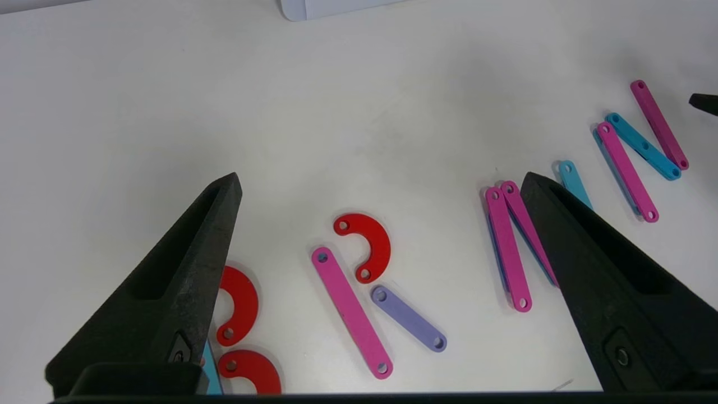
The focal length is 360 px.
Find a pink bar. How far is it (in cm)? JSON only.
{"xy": [362, 333], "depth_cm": 32.6}
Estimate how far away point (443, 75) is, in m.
0.418
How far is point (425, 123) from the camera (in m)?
0.398
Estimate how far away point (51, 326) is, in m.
0.292
